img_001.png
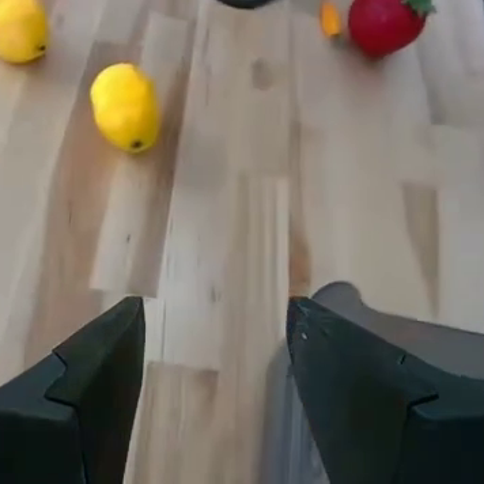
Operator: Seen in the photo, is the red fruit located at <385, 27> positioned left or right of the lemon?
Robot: right
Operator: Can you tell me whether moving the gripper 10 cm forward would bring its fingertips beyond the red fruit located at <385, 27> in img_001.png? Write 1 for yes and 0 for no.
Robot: 0
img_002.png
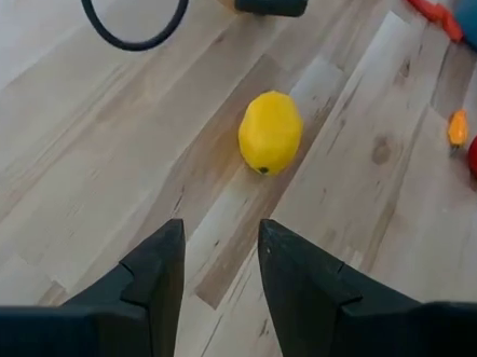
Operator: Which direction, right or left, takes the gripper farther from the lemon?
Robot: left
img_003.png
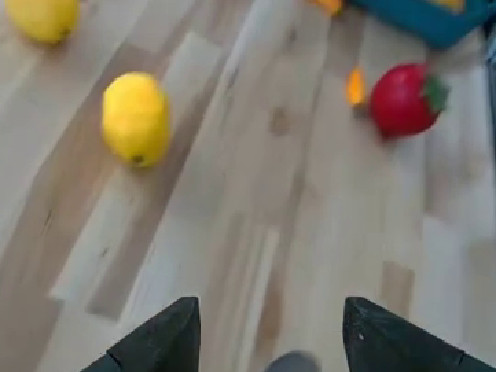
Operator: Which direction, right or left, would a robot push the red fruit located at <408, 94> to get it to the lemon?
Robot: left
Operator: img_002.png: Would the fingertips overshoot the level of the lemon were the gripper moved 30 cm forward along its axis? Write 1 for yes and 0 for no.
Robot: 1
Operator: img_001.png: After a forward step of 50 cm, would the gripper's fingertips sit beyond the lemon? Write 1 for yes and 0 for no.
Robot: 1
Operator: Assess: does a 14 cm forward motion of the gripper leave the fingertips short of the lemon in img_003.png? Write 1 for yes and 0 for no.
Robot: 1
